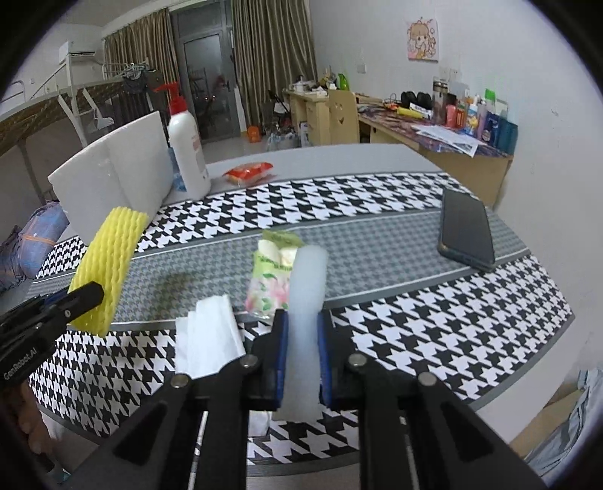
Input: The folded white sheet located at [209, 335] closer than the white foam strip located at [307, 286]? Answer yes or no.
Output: No
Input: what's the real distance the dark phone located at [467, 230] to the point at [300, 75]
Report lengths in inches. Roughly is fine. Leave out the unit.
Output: 139
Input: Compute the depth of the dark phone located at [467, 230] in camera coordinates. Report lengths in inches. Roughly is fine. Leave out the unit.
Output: 9
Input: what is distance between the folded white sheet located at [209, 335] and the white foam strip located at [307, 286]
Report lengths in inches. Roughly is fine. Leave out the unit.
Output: 4
